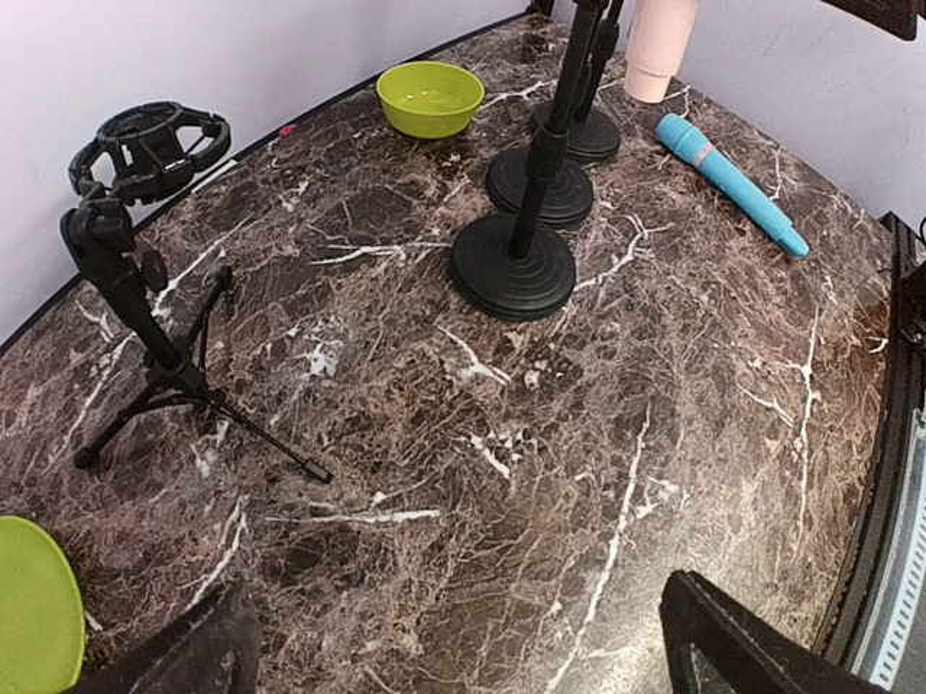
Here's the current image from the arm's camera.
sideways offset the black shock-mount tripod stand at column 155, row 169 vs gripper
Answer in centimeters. left 15.2
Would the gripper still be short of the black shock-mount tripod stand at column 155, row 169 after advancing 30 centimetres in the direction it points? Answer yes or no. No.
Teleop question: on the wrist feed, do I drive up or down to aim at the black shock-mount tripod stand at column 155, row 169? up
